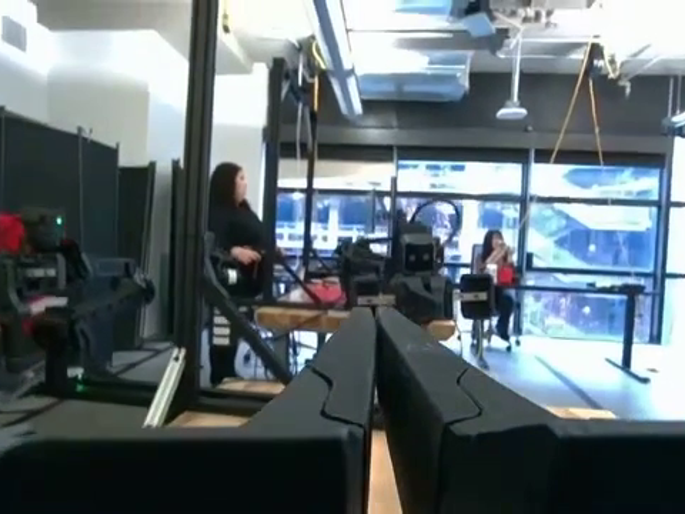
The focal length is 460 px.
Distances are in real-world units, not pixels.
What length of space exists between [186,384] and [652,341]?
463.3 centimetres

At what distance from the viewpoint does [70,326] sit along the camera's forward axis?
815mm

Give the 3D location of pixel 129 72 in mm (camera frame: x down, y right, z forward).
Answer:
(-1420, -1639, 3527)

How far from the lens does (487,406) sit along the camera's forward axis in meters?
0.063

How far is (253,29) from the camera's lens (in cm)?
349.8

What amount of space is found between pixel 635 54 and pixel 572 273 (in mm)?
1876

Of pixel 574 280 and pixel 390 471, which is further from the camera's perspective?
pixel 574 280

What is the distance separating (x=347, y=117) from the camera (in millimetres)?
4452

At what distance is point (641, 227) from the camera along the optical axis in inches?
164.91

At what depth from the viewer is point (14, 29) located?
10.504 ft

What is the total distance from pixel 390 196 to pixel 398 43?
52.78 inches

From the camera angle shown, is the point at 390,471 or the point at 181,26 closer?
the point at 390,471

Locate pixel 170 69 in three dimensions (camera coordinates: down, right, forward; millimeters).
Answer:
(-1507, -1381, 3694)

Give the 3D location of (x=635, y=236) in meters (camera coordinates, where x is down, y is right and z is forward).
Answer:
(-0.188, 2.645, 4.194)

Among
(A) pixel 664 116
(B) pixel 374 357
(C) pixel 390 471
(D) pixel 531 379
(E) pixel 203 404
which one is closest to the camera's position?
(B) pixel 374 357

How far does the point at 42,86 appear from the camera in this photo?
340.8 centimetres

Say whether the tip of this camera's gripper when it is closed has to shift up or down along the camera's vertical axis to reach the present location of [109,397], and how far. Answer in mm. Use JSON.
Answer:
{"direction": "down", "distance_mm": 232}

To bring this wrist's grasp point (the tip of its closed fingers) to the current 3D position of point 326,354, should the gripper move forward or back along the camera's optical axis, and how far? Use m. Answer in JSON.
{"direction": "back", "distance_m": 0.030}

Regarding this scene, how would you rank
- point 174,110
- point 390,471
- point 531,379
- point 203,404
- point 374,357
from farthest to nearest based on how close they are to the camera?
point 174,110 → point 531,379 → point 203,404 → point 390,471 → point 374,357

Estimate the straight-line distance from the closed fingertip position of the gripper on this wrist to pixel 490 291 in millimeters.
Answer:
538

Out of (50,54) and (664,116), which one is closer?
(50,54)

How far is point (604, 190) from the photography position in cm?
421.8

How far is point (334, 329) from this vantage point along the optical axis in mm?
1770

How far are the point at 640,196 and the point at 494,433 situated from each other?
16.232ft

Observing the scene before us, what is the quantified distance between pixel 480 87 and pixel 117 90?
311.3 centimetres

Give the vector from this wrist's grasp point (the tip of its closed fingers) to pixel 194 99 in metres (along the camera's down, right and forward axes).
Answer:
(-0.282, -0.257, 0.664)

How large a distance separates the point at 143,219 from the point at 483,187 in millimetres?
2988
